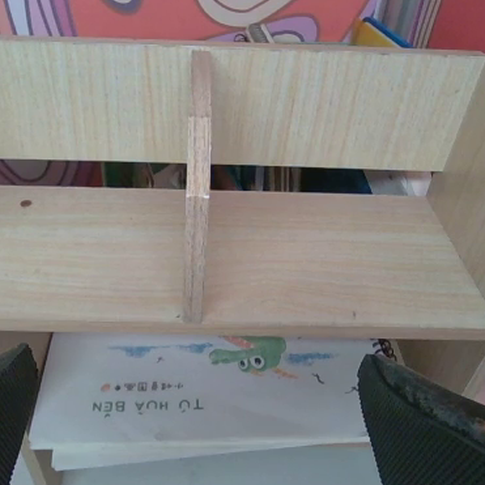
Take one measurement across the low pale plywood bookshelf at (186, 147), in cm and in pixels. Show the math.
Real size ≈ 18.2 cm
Endpoints: (174, 331), (193, 44)
Size in pixels = √((193 − 174)² + (331 − 44)²) = 288 px
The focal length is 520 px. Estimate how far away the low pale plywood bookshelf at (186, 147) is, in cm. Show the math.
Distance from the camera = focal length × real size ÷ size in pixels = 520 × 18.2 ÷ 288 = 32.9 cm
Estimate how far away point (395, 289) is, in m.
0.33
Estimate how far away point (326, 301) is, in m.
0.32
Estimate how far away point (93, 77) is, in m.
0.34
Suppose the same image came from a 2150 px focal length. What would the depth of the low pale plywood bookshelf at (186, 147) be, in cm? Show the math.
Distance from the camera = focal length × real size ÷ size in pixels = 2150 × 18.2 ÷ 288 = 135.9 cm
